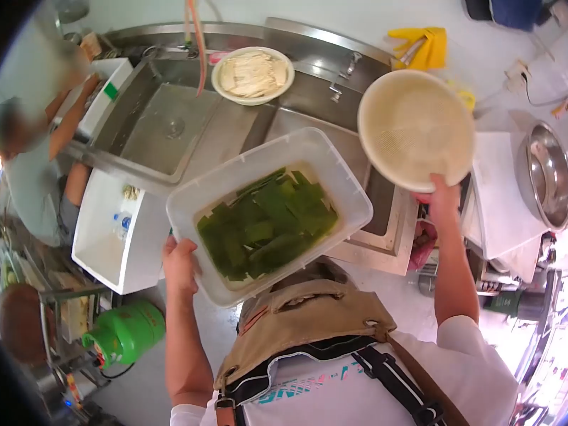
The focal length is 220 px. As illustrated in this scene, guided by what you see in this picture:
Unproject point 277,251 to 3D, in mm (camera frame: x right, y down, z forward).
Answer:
(-15, 93, 525)

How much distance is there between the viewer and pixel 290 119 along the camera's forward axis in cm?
96.5

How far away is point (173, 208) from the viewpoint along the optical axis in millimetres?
381

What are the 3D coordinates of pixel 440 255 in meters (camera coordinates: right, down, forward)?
(0.300, 0.085, 0.337)

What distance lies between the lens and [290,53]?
0.660m

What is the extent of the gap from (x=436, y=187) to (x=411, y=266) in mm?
1003

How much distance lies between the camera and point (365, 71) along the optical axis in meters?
0.634

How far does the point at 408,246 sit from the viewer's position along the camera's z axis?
59.9 centimetres

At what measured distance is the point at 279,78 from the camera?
1.863 ft

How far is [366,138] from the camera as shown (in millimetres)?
439

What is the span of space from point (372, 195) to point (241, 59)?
680 mm

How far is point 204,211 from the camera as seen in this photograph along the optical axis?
0.515 metres

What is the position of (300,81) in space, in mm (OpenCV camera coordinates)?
(56, -541, 782)

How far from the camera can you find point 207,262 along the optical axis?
1.483 feet
